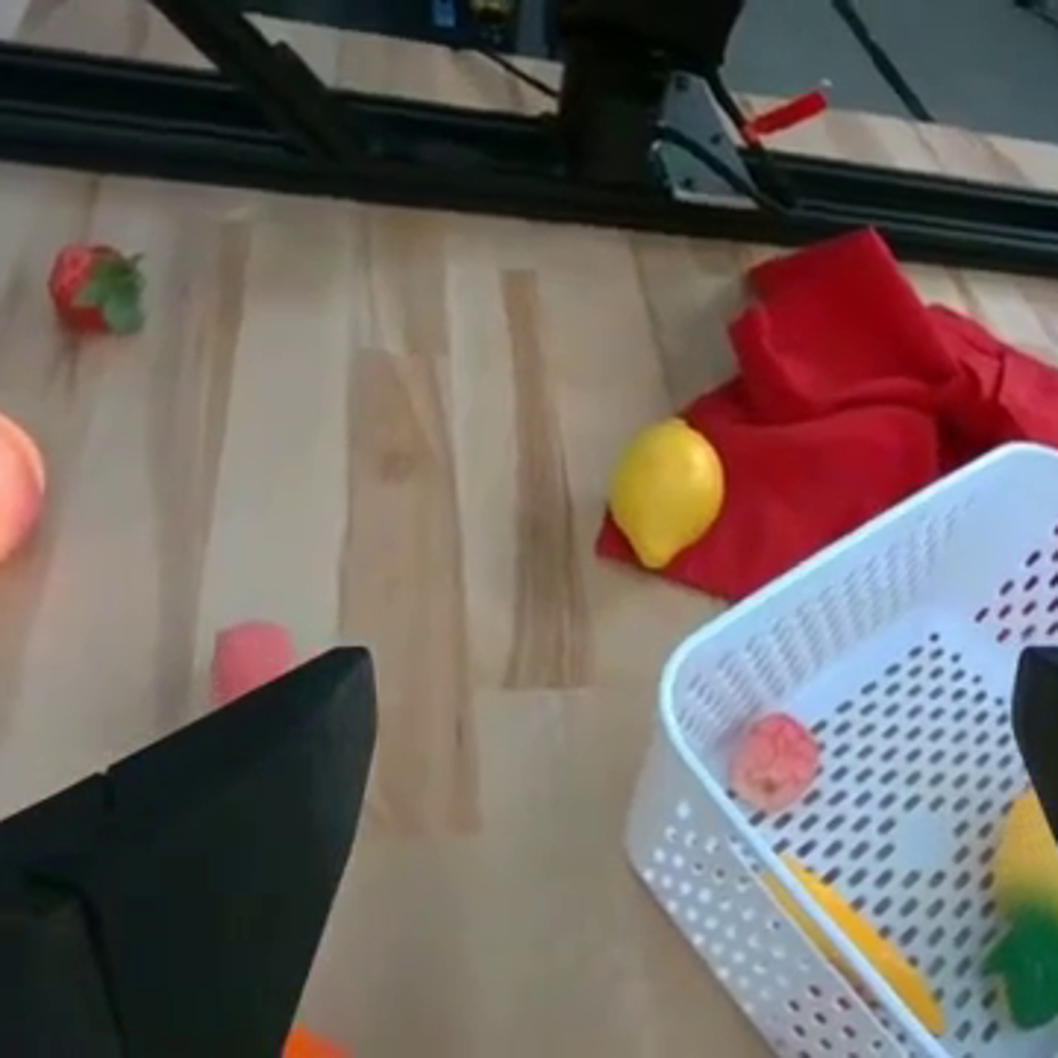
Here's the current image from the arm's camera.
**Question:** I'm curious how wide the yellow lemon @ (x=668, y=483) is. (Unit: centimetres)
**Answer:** 4.4 centimetres

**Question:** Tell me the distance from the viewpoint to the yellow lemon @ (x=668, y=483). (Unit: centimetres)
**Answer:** 34.9 centimetres

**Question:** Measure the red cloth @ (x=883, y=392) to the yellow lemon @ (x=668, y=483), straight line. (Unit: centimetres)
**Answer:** 12.3 centimetres

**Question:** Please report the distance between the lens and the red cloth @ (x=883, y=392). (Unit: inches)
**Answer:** 16.3 inches

